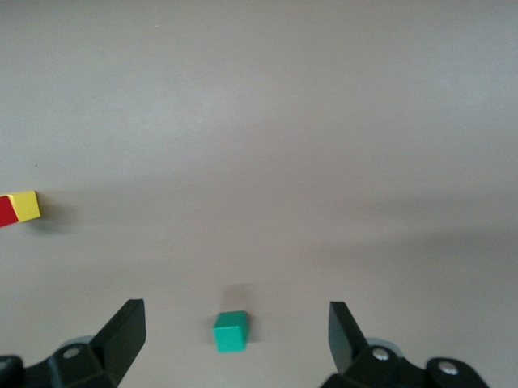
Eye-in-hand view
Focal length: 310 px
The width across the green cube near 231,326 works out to 62 mm.
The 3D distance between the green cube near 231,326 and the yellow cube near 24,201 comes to 426 mm.
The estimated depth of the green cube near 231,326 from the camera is 529 mm.
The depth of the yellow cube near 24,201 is 550 mm.
